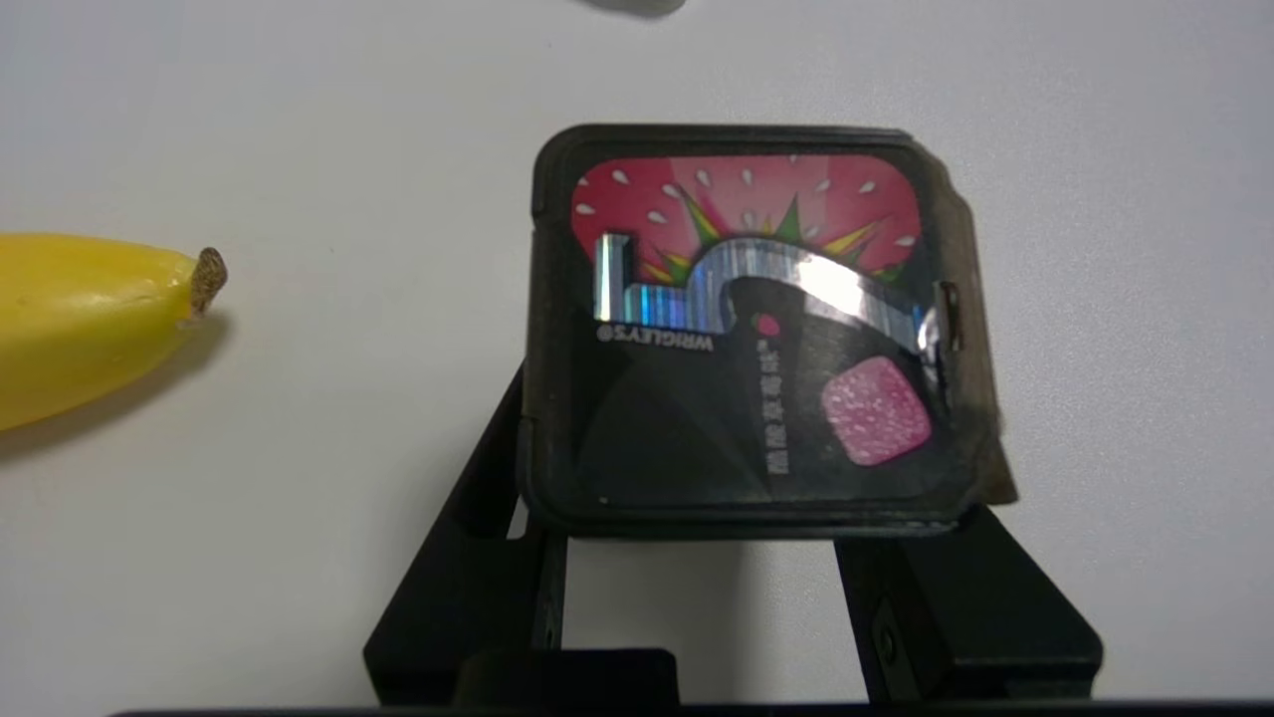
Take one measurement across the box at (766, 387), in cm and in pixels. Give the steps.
Physical size ≈ 5.3 cm
Edges: (766, 125), (766, 538)
Size in pixels = 538 - 125 = 413 px
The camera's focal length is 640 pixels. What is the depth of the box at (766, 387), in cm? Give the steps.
Depth = focal length · physical size / size in pixels = 640 · 5.3 / 413 = 8.2 cm
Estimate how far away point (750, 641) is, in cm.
13.5
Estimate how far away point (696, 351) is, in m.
0.08
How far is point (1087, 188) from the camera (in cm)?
16.7
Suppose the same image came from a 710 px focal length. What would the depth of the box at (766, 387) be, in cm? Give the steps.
Depth = focal length · physical size / size in pixels = 710 · 5.3 / 413 = 9.1 cm
